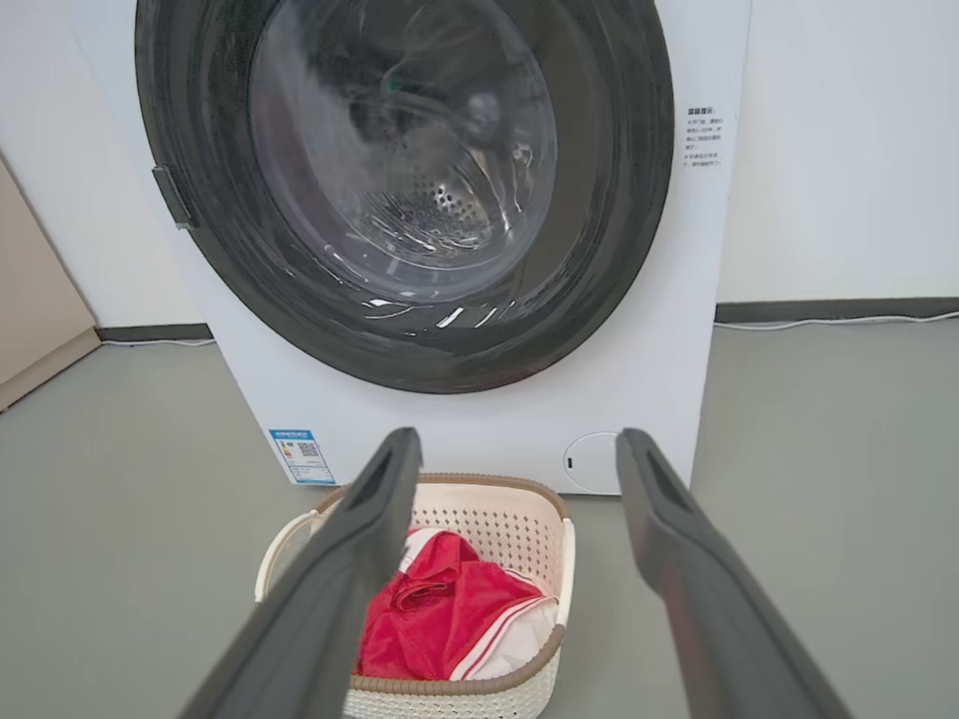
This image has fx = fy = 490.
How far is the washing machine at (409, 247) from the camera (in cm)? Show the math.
True size ≈ 63.7 cm
Edge pixels: (172, 247), (720, 247)
Apparent size = 720 - 172 = 548 px
Distance from the camera = focal length · true size / apparent size = 490 · 63.7 / 548 = 57.0 cm
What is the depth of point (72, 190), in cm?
116.7
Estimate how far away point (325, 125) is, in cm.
50.9
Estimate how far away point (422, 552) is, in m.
0.590
